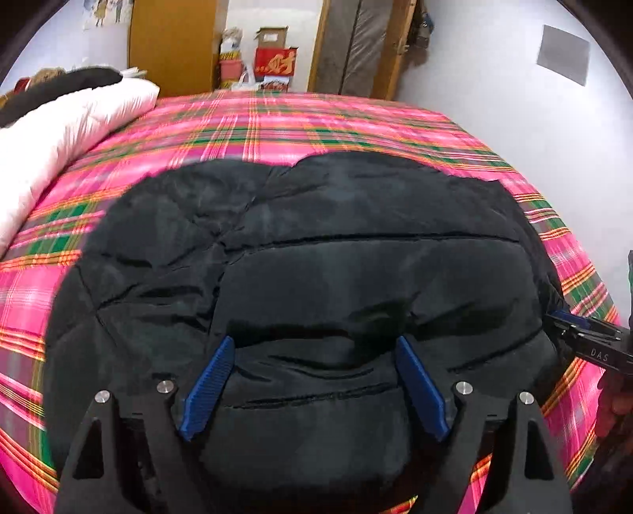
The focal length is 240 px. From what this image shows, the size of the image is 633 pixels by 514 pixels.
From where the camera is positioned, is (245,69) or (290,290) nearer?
(290,290)

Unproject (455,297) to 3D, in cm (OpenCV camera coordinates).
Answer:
(7.7, 1.4, 11.3)

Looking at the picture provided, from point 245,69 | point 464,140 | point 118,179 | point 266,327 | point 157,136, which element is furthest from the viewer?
point 245,69

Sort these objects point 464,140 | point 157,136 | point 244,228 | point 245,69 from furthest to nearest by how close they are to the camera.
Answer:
point 245,69
point 464,140
point 157,136
point 244,228

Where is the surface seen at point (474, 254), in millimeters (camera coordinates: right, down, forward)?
(99, -10, 124)

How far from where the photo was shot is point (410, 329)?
0.364 feet

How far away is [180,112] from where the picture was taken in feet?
1.92

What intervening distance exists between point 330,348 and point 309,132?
53.0 cm

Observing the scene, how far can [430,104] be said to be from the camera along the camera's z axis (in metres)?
1.59

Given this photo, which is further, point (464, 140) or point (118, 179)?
point (464, 140)

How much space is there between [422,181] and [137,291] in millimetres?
210

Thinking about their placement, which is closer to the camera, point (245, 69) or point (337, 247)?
point (337, 247)

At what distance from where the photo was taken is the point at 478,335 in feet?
0.37

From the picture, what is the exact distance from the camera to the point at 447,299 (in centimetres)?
11.3

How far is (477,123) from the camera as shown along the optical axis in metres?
1.17

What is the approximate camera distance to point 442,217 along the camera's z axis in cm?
14.0

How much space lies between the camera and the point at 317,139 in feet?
1.54

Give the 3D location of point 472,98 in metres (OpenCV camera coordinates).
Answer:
(1.148, -1.237, 1.123)

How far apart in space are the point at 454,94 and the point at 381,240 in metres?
2.08

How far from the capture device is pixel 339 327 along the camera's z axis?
0.353 feet

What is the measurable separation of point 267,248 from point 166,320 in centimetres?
6.8

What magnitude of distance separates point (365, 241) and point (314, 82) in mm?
2736

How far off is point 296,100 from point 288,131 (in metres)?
0.39
